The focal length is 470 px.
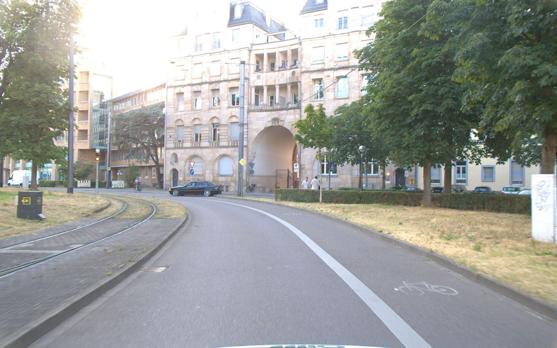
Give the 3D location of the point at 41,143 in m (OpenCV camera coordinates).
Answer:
(-17.41, -1.92, 33.75)

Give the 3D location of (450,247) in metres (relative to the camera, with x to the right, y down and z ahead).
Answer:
(3.92, 1.71, 10.99)

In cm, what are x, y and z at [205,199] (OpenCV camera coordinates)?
(-709, 247, 4304)

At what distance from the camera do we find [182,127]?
6334 cm

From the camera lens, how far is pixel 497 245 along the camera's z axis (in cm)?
1099

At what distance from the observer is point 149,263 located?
31.8 feet

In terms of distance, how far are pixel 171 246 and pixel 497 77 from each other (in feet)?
39.5

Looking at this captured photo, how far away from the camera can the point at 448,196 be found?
27.2 metres

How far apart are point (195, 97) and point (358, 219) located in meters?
46.3

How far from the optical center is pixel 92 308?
6188 millimetres

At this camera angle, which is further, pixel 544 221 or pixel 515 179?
pixel 515 179

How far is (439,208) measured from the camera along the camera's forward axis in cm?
2369

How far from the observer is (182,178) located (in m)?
62.7

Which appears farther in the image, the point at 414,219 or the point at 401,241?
the point at 414,219

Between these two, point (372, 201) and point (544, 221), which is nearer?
point (544, 221)

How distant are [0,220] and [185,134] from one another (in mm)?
47428

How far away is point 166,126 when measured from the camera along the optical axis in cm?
6455

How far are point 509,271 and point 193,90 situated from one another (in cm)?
5742

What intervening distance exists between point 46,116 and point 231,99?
27.9 meters

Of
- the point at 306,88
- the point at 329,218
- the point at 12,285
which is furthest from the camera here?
the point at 306,88

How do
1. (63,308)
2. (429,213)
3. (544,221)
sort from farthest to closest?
(429,213), (544,221), (63,308)

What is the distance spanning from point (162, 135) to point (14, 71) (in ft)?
84.4

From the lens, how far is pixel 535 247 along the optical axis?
10.7m
